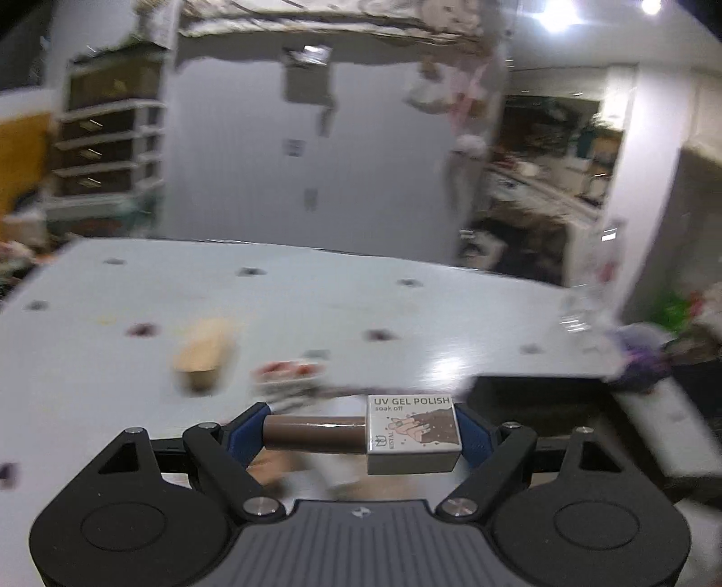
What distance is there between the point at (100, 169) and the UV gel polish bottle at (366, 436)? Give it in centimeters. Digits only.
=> 107.9
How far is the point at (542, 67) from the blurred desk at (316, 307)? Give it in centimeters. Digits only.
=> 305.5
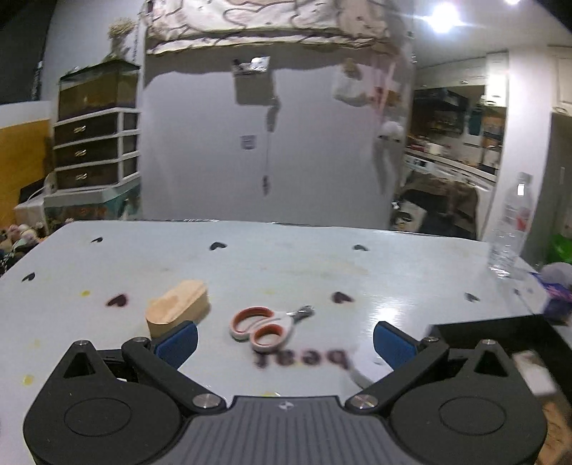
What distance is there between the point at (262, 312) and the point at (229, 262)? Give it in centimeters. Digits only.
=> 13.0
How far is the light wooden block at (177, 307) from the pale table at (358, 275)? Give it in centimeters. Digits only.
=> 26.1
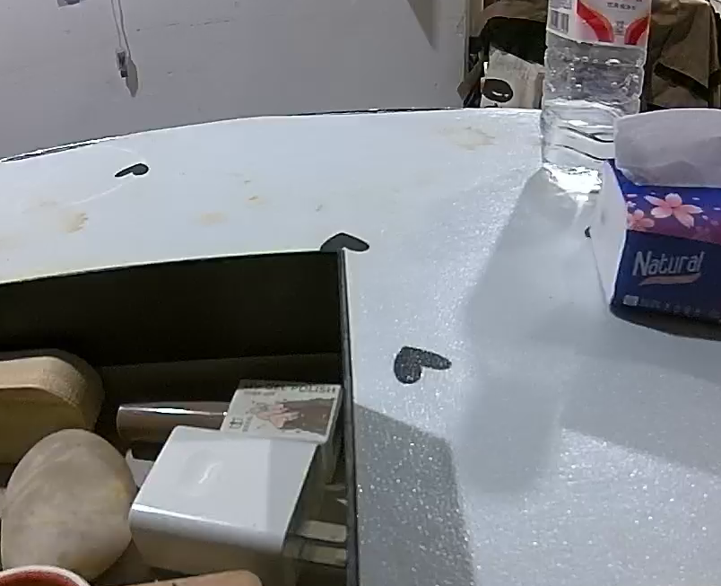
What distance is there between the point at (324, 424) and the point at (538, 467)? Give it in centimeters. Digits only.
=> 8.0
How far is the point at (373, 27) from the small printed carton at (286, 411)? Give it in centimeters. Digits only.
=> 98.9
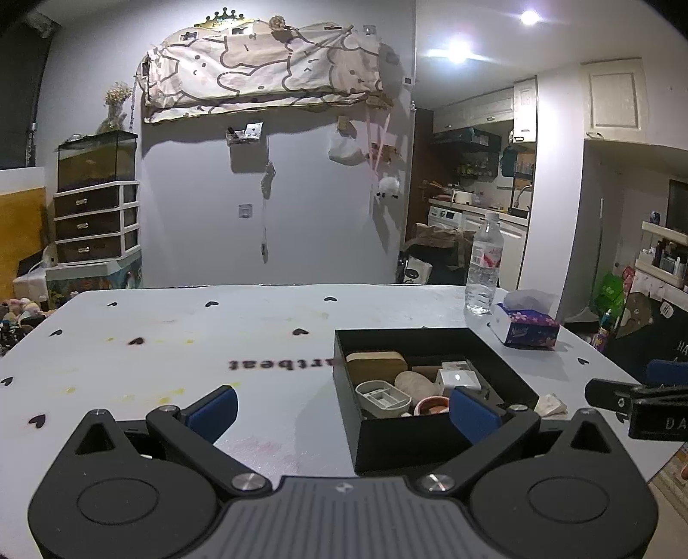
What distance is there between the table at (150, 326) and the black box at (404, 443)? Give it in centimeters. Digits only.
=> 48.9
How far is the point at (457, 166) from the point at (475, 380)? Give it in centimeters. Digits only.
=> 355.8
